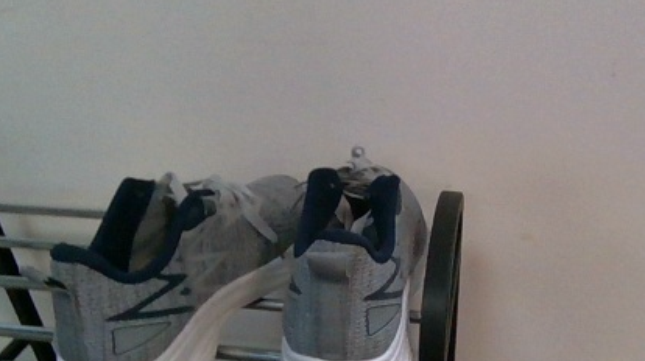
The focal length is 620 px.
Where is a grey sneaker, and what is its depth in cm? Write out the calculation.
Location: (179, 254)
Endpoints: (55, 306), (260, 296)
Span in pixels = √((260 - 55)² + (306 - 296)²) = 205 px
Physical span ≈ 13.1 cm
Depth = focal length × physical span / span in pixels = 620 × 13.1 / 205 = 39.6 cm
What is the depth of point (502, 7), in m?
0.48
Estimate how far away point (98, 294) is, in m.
0.33
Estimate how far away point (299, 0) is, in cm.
49.4
